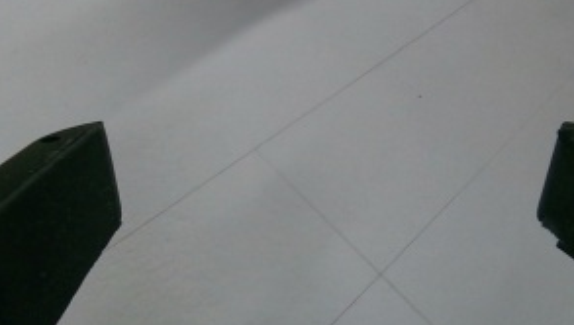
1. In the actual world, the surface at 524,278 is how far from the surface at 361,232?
roughly 0.087 m
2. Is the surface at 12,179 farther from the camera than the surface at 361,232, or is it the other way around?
the surface at 361,232
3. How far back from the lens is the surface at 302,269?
roughly 0.201 m
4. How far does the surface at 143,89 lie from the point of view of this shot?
roughly 0.247 m
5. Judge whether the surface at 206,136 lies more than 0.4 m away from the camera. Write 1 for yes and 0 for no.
0
